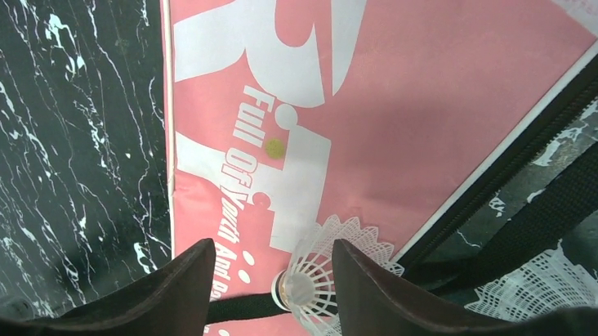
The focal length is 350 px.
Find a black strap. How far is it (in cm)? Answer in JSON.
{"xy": [587, 183], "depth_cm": 14.2}
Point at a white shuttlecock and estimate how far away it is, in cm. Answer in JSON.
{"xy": [303, 293], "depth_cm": 20.1}
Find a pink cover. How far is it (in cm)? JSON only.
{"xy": [385, 86], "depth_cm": 15.0}
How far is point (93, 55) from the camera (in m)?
0.246
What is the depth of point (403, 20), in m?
0.137
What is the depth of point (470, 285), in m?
0.186
